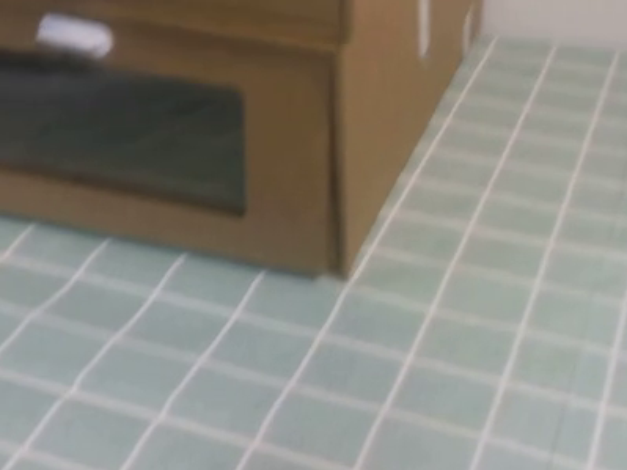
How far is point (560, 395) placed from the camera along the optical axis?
448 millimetres

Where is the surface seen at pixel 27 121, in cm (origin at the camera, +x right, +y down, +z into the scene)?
(-15.7, -6.2, 53.7)

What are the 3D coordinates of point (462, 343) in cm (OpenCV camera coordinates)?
(7.6, 5.6, 48.0)

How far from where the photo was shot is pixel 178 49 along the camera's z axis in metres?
0.47

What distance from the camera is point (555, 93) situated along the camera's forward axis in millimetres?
701

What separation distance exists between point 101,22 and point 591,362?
296mm

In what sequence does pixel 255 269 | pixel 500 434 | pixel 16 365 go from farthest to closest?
1. pixel 255 269
2. pixel 16 365
3. pixel 500 434

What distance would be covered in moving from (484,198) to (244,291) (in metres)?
0.17

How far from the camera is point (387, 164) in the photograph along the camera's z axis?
0.57 m

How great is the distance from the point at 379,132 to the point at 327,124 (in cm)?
7.5

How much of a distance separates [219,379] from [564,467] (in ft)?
0.55

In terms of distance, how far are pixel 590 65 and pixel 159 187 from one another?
0.38m

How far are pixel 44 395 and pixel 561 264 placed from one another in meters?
0.28

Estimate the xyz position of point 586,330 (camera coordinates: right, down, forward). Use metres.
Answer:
(0.142, 0.050, 0.485)

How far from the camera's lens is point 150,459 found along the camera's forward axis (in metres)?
0.42

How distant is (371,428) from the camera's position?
0.43m

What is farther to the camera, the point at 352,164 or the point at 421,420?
the point at 352,164

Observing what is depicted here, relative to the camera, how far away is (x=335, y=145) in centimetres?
47.5

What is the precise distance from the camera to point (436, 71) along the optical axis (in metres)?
0.65

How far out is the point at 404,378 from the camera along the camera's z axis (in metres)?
0.46

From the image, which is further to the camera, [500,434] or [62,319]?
[62,319]

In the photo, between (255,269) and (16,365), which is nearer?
(16,365)

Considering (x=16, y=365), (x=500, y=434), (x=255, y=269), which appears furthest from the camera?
(x=255, y=269)
